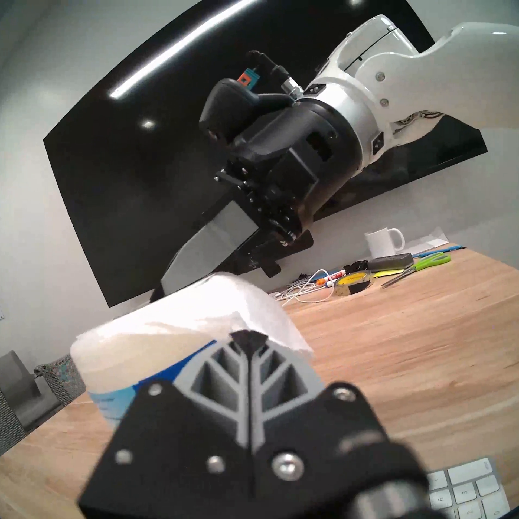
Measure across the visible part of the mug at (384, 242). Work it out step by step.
Actual span ≈ 12.0 cm
Edges: (369, 247), (403, 237)
Apparent span = √((403 − 369)² + (247 − 237)²) = 35 px
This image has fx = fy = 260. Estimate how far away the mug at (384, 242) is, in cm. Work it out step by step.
Depth = focal length × actual span / apparent span = 260 × 12.0 / 35 = 89.1 cm
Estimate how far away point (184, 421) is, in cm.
6.6
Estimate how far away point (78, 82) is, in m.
1.184
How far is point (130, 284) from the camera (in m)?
1.178
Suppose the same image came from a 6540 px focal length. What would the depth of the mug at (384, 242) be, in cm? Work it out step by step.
Depth = focal length × actual span / apparent span = 6540 × 12.0 / 35 = 2242.3 cm
